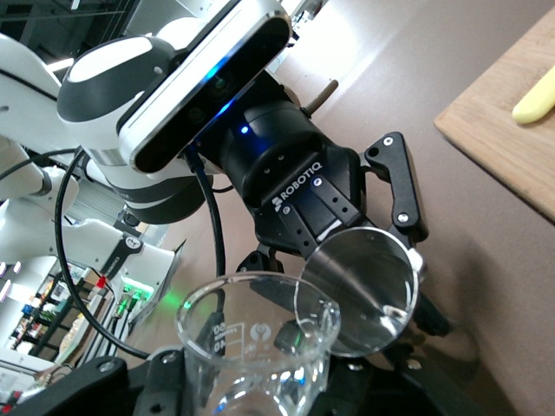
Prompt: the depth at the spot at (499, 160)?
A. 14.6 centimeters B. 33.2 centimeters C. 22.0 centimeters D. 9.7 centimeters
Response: C. 22.0 centimeters

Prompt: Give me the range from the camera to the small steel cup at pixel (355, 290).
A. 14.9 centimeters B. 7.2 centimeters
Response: A. 14.9 centimeters

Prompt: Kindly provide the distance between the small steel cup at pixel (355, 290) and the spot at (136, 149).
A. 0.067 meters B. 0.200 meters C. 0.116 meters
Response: C. 0.116 meters

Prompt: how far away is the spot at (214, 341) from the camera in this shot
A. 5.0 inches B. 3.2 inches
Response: A. 5.0 inches

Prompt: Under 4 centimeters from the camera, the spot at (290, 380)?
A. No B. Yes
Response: A. No

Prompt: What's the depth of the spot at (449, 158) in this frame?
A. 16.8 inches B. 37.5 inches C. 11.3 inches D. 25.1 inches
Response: C. 11.3 inches

